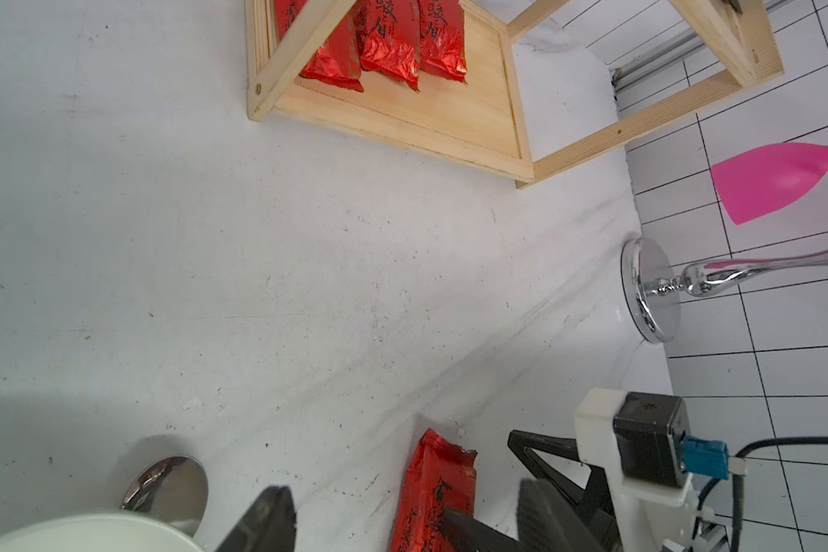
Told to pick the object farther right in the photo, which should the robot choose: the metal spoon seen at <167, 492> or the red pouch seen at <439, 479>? the red pouch
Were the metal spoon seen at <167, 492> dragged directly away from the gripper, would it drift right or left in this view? left
